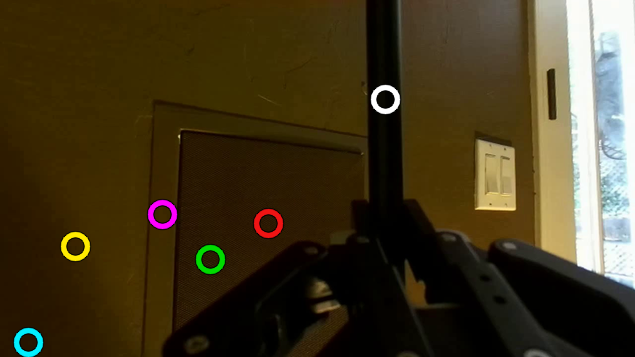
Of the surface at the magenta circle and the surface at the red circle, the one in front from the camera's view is the surface at the magenta circle.
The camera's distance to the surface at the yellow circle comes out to 10.9 in.
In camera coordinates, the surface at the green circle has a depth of 13.2 in.
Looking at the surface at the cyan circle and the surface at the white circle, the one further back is the surface at the cyan circle.
